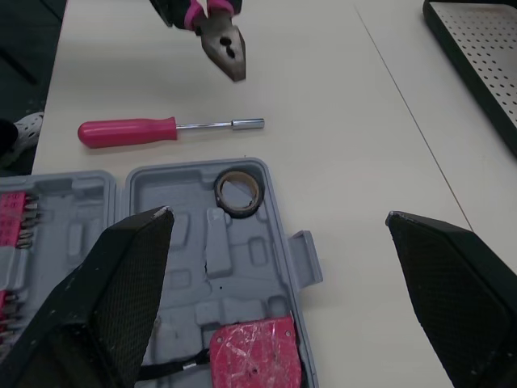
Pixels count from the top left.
A gripper closing on the dark tape roll needs an opening of about 4.4 centimetres.
The z-distance from the camera to the pliers is 22.5 centimetres.
